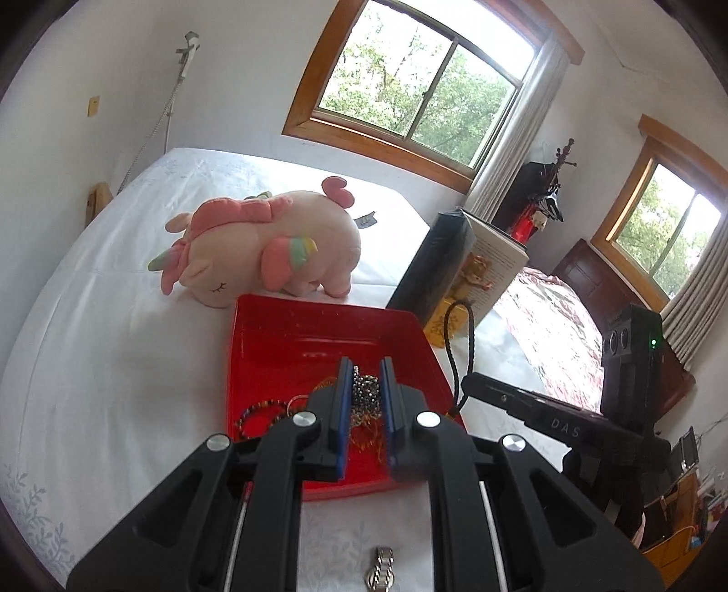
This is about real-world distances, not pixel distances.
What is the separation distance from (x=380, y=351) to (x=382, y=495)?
21.9 cm

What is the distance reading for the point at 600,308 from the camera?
183.0 cm

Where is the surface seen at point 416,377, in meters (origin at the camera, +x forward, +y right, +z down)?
(0.383, 0.072, 0.111)

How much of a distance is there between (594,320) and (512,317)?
48.58 inches

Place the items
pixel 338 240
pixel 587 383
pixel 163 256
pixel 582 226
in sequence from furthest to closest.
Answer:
pixel 582 226
pixel 587 383
pixel 338 240
pixel 163 256

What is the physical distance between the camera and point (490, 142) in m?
1.859

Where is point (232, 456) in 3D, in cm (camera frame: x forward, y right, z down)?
(6.1, -3.6, 4.2)

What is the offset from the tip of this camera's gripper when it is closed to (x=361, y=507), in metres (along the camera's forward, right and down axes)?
(0.107, -0.003, 0.187)

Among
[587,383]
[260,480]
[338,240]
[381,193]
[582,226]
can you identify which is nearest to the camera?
[260,480]

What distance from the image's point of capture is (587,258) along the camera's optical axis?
202.6 cm

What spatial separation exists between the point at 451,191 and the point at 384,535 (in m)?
2.243

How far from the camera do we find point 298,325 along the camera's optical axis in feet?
1.225

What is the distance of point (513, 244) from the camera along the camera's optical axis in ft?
1.429

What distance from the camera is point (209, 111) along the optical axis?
3.708 feet

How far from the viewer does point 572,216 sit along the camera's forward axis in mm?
2077

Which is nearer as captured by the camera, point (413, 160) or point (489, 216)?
point (413, 160)

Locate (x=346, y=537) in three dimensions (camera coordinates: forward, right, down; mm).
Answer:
(206, -18, 240)

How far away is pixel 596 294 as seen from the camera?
1888 mm

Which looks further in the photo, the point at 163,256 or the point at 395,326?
the point at 395,326

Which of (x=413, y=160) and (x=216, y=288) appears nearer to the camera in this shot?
(x=216, y=288)

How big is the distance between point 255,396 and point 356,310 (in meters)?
0.175

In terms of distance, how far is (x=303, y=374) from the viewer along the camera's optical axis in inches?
13.58

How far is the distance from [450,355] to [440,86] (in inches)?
76.40

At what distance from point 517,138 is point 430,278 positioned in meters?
2.033

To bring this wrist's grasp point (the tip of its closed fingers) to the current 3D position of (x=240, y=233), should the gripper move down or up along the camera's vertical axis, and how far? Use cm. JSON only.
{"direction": "up", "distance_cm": 11.5}

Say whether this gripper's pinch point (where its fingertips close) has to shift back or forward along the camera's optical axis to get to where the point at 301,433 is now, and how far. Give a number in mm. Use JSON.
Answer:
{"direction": "back", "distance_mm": 60}

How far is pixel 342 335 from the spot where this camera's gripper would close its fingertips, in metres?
0.279
